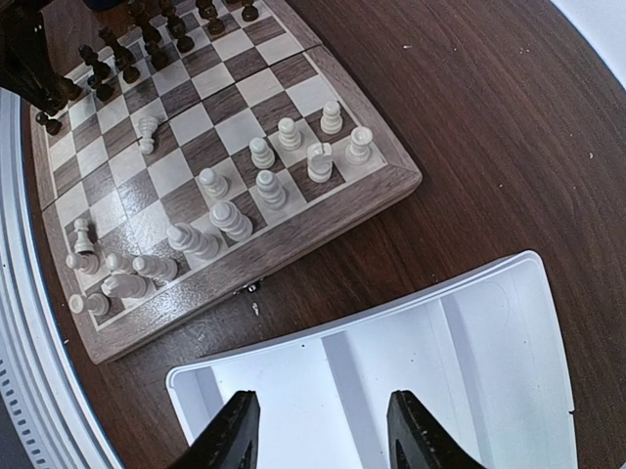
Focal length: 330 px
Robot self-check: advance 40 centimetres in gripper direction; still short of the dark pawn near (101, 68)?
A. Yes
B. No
B. No
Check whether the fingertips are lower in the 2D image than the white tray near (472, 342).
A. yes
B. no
A. yes
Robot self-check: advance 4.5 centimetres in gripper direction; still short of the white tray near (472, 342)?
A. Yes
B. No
A. Yes
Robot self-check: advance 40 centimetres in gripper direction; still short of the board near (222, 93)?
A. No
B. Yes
A. No
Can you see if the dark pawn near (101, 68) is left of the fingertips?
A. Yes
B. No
A. Yes
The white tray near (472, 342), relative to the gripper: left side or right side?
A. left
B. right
B. right
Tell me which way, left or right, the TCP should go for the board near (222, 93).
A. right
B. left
B. left
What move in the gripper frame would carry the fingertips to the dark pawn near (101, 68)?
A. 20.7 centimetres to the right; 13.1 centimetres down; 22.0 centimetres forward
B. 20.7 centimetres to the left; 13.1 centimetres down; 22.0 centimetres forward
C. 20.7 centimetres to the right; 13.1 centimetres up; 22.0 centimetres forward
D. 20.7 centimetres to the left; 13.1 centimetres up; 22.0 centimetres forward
D. 20.7 centimetres to the left; 13.1 centimetres up; 22.0 centimetres forward
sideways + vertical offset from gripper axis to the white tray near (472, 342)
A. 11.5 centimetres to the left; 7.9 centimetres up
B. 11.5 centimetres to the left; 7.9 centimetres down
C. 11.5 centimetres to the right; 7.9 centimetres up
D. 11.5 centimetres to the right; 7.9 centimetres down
D. 11.5 centimetres to the right; 7.9 centimetres down
